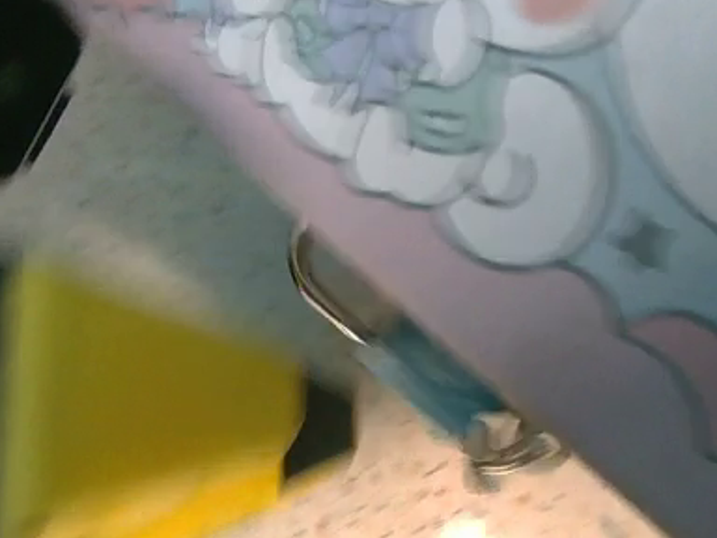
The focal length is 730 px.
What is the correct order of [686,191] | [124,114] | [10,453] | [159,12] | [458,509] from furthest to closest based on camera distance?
[124,114] > [458,509] > [159,12] > [10,453] > [686,191]

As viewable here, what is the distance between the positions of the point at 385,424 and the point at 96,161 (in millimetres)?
163

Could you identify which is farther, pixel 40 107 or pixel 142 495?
pixel 40 107

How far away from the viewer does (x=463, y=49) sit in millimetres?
80

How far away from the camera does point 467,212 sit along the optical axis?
0.258 ft

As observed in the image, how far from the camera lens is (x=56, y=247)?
0.296 m

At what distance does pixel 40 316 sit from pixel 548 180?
60 millimetres

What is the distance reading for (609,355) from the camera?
0.067 metres

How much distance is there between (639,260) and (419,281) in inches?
1.05

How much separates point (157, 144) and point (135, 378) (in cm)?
17.7

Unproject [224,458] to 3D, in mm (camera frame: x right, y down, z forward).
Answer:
(-18, 25, 98)

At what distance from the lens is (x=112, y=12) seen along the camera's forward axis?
131 mm

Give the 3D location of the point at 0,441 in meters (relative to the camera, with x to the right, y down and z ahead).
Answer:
(-0.040, 0.020, 0.084)

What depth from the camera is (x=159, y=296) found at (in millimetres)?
250

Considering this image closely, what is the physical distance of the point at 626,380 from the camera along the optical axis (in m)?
0.066

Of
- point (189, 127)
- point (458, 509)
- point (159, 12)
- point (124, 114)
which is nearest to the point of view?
point (159, 12)

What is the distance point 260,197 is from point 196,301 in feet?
0.139

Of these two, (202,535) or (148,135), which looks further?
(148,135)

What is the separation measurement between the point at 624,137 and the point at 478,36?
0.82 inches

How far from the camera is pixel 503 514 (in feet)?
0.522

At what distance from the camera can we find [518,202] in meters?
0.074

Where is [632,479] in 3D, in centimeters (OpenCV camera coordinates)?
(2.6, 2.0, 6.7)

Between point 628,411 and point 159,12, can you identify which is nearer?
point 628,411
